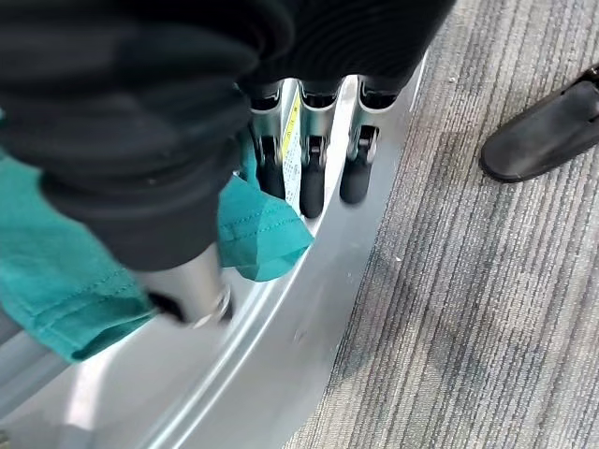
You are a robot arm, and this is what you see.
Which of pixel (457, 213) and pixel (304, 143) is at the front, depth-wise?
Pixel (304, 143)

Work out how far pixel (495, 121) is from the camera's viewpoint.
45.2 cm

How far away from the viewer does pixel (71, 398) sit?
11.6 cm

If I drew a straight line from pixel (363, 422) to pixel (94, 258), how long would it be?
54.9 cm

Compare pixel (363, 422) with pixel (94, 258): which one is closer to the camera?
Pixel (94, 258)

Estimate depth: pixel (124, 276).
10.3 cm

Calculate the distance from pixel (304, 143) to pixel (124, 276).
10.4 cm

